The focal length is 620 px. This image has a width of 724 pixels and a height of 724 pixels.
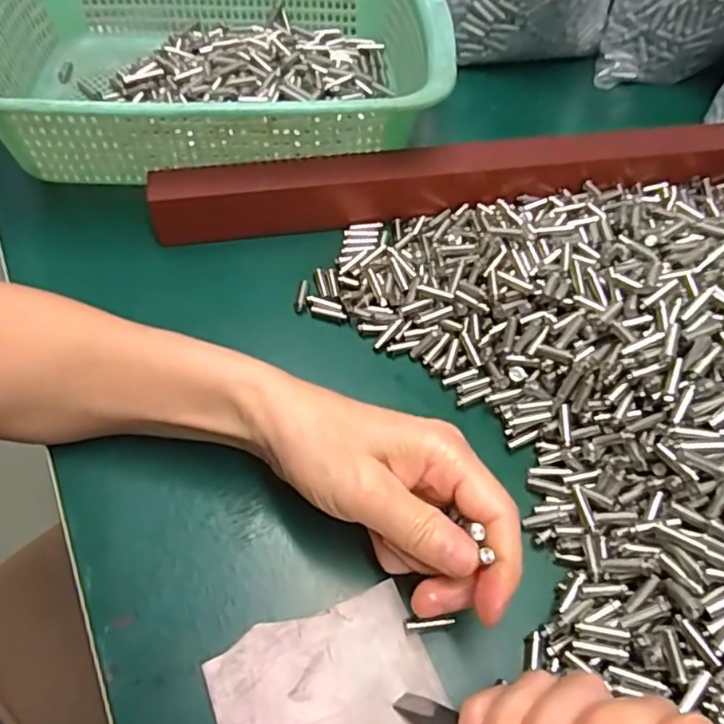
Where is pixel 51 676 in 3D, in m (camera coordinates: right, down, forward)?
(-0.227, 0.230, 0.459)

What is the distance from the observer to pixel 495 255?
34.3 centimetres

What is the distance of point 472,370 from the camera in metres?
0.33

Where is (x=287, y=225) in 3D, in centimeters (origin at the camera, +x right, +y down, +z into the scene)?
(-4.7, -8.7, 39.0)

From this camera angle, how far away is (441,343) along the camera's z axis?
33.6cm

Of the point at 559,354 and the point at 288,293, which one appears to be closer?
the point at 559,354

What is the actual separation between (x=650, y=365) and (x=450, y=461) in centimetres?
11.8

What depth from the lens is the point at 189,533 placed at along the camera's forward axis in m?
0.29

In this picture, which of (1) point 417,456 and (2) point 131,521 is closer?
(1) point 417,456

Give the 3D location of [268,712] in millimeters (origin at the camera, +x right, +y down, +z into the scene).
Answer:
(-37, 138, 245)

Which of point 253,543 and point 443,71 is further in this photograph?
point 443,71

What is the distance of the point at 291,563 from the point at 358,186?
0.22 meters

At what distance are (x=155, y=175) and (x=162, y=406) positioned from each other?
16.2 cm

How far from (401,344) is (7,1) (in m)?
0.35

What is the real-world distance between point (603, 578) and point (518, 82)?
1.347ft

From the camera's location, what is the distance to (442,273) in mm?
352

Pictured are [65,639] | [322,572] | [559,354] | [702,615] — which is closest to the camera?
[702,615]

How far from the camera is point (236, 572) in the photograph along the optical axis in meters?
0.28

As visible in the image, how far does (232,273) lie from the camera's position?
0.38 metres

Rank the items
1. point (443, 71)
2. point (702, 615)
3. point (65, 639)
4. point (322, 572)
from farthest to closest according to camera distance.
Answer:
point (65, 639), point (443, 71), point (322, 572), point (702, 615)

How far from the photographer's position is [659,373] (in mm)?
285

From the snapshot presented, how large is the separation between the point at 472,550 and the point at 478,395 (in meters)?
0.11

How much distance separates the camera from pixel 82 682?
45.8cm
